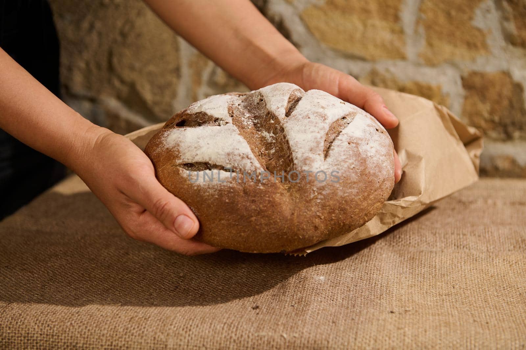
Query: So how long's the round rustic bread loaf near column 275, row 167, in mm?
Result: 207 mm
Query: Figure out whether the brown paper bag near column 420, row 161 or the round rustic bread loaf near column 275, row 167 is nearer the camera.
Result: the round rustic bread loaf
